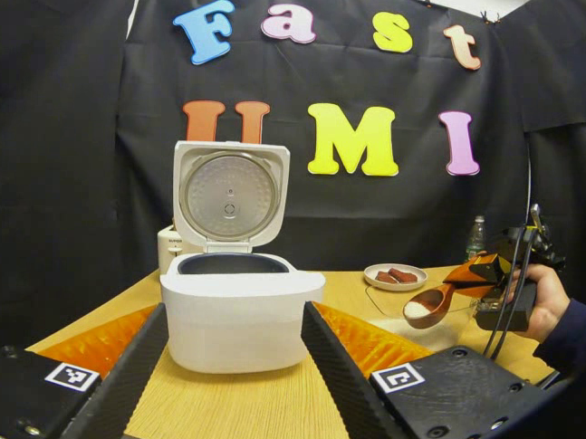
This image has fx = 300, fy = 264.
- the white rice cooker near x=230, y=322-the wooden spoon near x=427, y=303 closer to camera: the white rice cooker
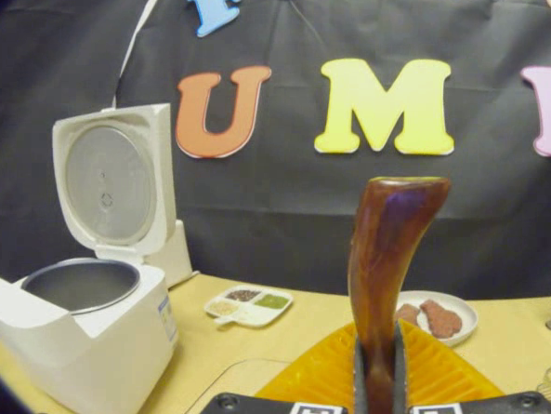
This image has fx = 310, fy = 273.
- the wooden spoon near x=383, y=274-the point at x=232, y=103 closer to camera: the wooden spoon near x=383, y=274
